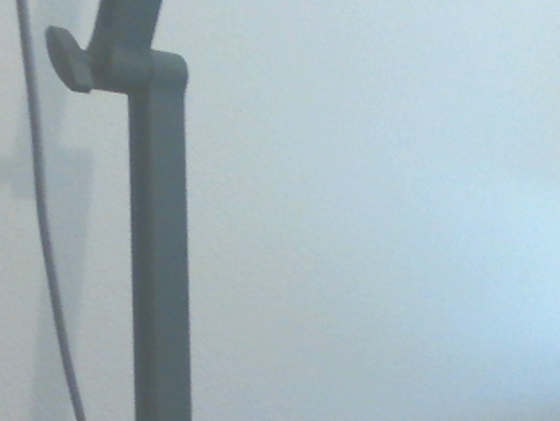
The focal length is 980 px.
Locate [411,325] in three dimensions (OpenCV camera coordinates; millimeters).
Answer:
(110, 97, 835)

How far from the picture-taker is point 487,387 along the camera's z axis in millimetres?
930

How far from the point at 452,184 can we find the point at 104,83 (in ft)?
1.36

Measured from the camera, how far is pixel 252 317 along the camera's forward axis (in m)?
0.71

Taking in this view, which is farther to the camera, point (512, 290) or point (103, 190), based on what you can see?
point (512, 290)

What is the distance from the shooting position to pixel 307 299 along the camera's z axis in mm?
744

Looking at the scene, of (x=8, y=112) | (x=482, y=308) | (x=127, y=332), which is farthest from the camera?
(x=482, y=308)

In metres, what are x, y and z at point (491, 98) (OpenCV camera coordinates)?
(0.172, -0.091, 0.830)

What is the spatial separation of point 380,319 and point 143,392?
35.1 cm

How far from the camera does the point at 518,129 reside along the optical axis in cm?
86.6

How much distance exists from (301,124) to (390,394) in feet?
0.88

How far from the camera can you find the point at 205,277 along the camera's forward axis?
0.67m

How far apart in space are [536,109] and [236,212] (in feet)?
1.08

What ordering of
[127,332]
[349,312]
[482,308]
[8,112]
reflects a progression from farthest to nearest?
[482,308] > [349,312] > [127,332] > [8,112]

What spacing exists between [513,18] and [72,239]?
0.42 m

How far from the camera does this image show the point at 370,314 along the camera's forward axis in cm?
79.6

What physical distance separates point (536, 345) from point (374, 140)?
0.33 m

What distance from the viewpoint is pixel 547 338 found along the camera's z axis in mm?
977

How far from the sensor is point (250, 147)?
67.2cm

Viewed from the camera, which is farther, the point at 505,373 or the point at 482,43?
the point at 505,373

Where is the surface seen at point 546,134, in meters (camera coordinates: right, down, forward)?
(0.232, -0.066, 0.893)

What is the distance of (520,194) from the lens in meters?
0.89
